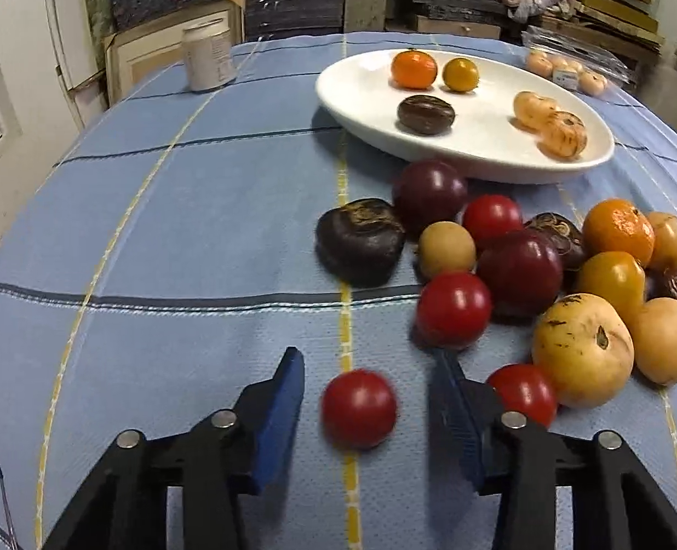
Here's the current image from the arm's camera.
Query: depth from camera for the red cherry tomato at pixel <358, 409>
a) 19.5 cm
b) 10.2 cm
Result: b
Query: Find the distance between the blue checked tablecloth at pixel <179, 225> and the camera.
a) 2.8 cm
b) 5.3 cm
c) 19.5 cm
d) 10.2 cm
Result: c
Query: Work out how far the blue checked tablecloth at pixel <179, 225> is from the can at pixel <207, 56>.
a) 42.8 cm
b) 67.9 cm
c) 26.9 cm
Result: c
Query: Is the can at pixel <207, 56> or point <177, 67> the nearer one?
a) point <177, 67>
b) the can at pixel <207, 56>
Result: b
